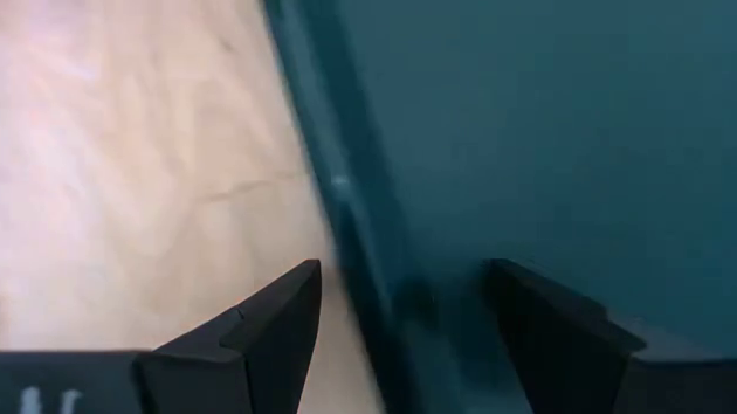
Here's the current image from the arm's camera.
**Which is farther from the spot the photo was taken from, pixel (297, 343) or pixel (450, 302)? Use a full sentence.**
Of pixel (297, 343) and pixel (450, 302), the camera is farther from pixel (450, 302).

**How far from the camera would you say pixel (592, 268) is (centimetres)? Use a full sentence.**
The distance from the camera to pixel (592, 268) is 11.2 centimetres.

**What depth would a depth sensor at the camera report for pixel (614, 125) (centimetres)? Use a full sentence.**
Pixel (614, 125) is at a depth of 11.6 centimetres.

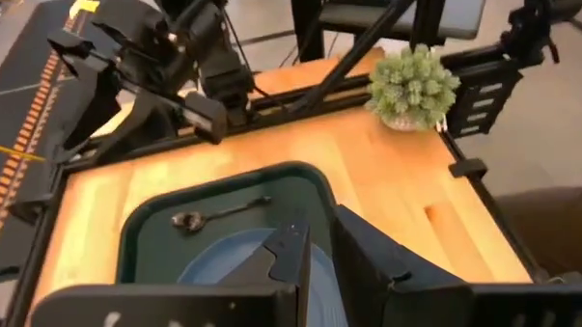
**Which is farther from the spot the photo was taken from, pixel (539, 135) or pixel (54, 250)? Use a full sentence.**
Of pixel (539, 135) and pixel (54, 250), the camera is farther from pixel (539, 135).

**How far from the camera would you say pixel (206, 193) is (centimetres)? Use a full sentence.**
The distance from the camera to pixel (206, 193) is 56.0 centimetres.

**What depth would a depth sensor at the camera report for pixel (212, 208) (centimetres)? Use a full sentence.**
Pixel (212, 208) is at a depth of 54.0 centimetres.

